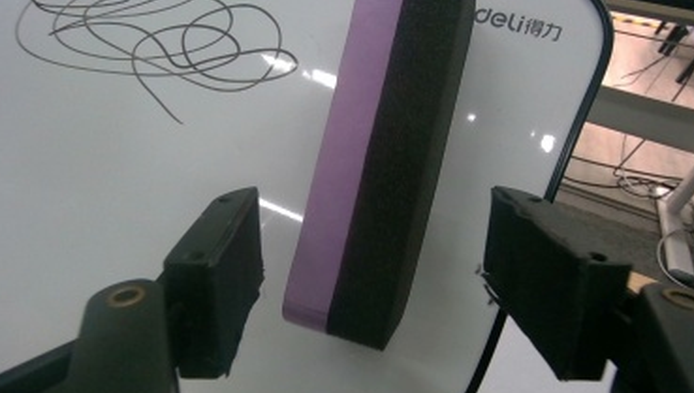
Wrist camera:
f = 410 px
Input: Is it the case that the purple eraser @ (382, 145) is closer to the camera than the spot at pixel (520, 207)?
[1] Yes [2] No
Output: 2
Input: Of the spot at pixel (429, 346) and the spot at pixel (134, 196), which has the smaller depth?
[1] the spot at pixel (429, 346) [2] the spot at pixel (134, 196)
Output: 1
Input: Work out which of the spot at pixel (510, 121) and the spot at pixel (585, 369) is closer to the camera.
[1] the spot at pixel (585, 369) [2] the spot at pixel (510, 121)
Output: 1
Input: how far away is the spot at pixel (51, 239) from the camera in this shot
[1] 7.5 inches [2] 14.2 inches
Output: 1
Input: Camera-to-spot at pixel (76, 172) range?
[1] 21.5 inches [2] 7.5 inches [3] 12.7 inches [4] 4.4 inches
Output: 2
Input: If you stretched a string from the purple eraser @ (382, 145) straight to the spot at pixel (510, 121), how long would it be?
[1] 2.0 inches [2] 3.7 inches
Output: 1
